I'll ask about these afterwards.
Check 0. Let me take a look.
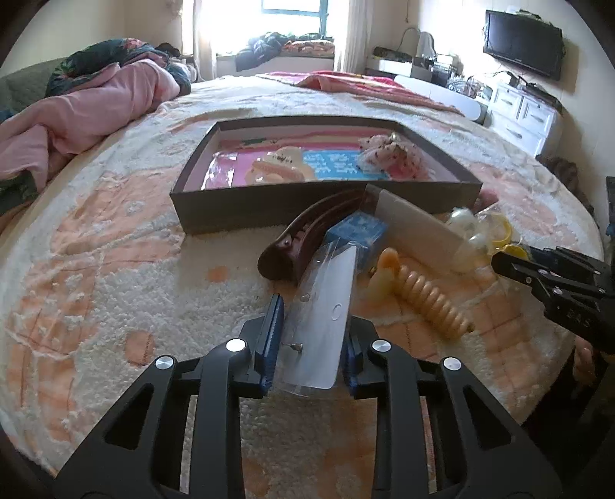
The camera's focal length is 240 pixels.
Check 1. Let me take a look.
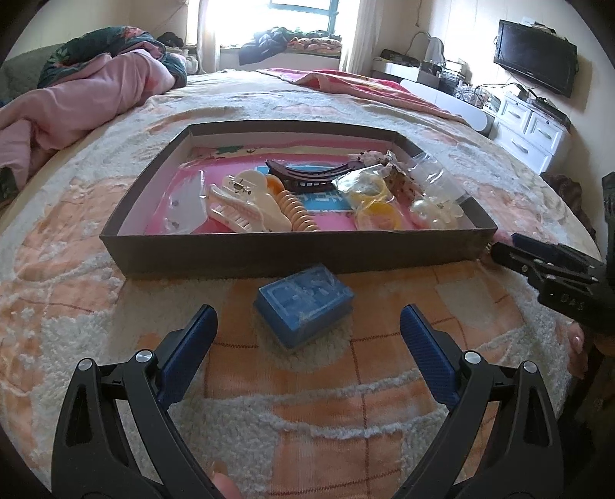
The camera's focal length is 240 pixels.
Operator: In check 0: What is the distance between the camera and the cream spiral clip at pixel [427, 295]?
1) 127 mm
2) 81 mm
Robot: 1) 127 mm
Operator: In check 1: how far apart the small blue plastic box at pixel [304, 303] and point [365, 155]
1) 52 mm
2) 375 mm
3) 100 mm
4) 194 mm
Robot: 4) 194 mm
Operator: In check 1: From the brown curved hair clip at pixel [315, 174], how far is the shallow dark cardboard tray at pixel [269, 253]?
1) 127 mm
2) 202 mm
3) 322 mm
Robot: 1) 127 mm
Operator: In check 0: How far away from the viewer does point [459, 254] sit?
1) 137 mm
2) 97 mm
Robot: 1) 137 mm
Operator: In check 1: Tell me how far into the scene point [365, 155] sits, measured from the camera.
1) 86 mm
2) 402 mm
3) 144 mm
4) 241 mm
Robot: 4) 241 mm
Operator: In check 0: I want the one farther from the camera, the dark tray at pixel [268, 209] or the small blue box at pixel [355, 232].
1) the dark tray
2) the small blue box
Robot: 1) the dark tray
